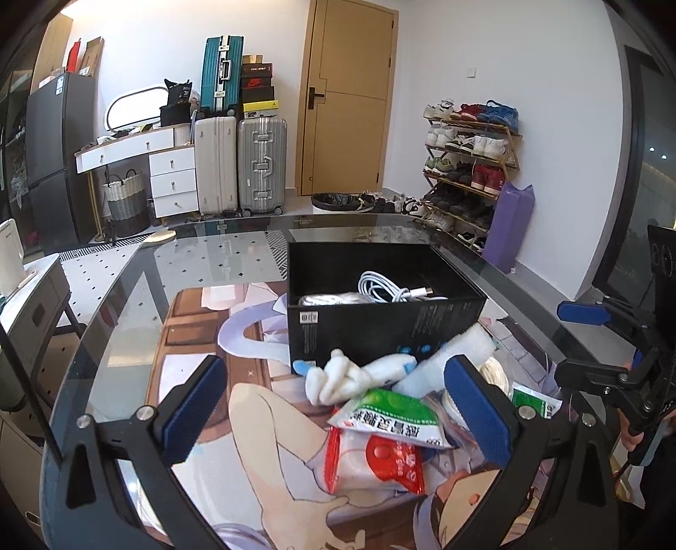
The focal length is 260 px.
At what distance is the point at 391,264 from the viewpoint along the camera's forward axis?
1.013 feet

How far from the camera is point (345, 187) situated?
2544 millimetres

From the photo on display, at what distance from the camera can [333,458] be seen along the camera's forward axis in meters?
0.143

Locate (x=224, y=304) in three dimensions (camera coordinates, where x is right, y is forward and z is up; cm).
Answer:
(-13.5, 29.0, -2.8)

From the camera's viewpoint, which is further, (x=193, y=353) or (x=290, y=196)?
(x=290, y=196)

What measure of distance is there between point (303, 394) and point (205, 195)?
1.811 meters

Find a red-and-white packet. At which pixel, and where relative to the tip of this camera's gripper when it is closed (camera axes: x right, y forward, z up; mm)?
(375,463), offset (25, 3, -80)

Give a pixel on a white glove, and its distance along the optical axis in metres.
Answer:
(346, 375), 0.183 metres

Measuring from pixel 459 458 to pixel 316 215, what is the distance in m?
0.553

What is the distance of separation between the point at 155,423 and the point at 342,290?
26.6 centimetres

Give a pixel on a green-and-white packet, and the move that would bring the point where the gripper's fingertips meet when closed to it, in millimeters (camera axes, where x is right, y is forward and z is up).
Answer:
[393, 416], offset (40, 31, -60)

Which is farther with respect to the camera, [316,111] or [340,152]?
[340,152]

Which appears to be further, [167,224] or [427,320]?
[167,224]

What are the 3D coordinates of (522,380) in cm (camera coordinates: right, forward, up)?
(20.4, 21.7, -10.8)

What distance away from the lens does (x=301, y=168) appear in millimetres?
2256

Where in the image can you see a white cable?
(393, 290)

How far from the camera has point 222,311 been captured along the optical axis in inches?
10.98

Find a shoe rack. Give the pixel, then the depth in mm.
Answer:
(469,169), 1443 mm

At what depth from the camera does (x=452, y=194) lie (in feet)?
5.451

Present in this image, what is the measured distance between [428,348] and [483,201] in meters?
1.662

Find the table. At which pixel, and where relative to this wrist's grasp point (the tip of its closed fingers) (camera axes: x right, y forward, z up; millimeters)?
(126, 303), offset (-287, 139, 4)

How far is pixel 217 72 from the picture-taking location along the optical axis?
46.29 inches

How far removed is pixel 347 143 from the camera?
2.280m
